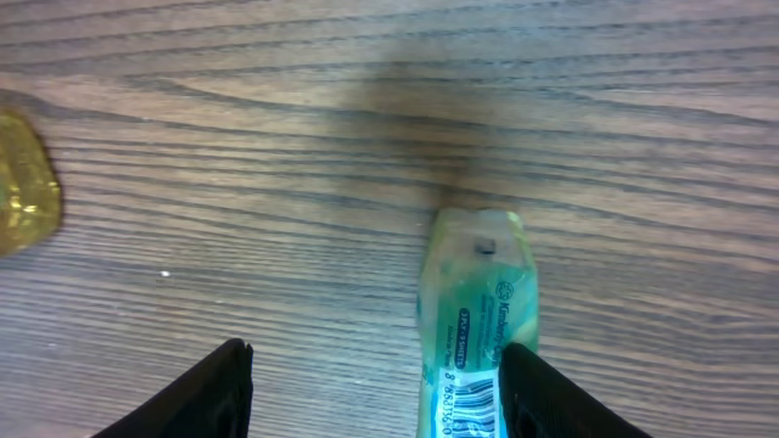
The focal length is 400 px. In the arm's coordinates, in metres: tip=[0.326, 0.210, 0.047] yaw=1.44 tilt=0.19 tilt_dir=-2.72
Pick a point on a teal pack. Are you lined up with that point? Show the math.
Teal pack: pixel (477, 304)
Where the gripper would land: (401, 273)
Offset right in the image ≈ 0.021 m
Offset up in the image ≈ 0.014 m, after correcting for the viewing angle (in raw pixels, the point is below the landing spot)
Image right, in the arm's axes = (cos(yaw), sin(yaw)) = (cos(1.44), sin(1.44)) = (0.130, 0.991)
Image up, in the arm's axes = (-sin(yaw), cos(yaw)) = (-0.991, 0.130)
Move = offset right × image right + offset up × image up = 0.021 × (0.130, 0.991) + 0.014 × (-0.991, 0.130) = (-0.011, 0.023) m
New position = tip + move = (0.326, 0.210) + (-0.011, 0.023) = (0.315, 0.233) m
Distance to move = √((-0.011)² + 0.023²) = 0.025 m
Lined up (within 0.02 m)? 0.025 ≥ 0.02, so no
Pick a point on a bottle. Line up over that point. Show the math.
Bottle: pixel (28, 183)
Where the gripper would land: (401, 273)
Offset right in the image ≈ -0.140 m
Offset up in the image ≈ 0.032 m
Image right, in the arm's axes = (cos(yaw), sin(yaw)) = (cos(1.44), sin(1.44)) = (0.130, 0.991)
Image up, in the arm's axes = (-sin(yaw), cos(yaw)) = (-0.991, 0.130)
Move = offset right × image right + offset up × image up = -0.140 × (0.130, 0.991) + 0.032 × (-0.991, 0.130) = (-0.050, -0.135) m
New position = tip + move = (0.326, 0.210) + (-0.050, -0.135) = (0.276, 0.075) m
Distance to move = √((-0.050)² + (-0.135)²) = 0.144 m
Already lined up (within 0.02 m)? 0.144 ≥ 0.02, so no
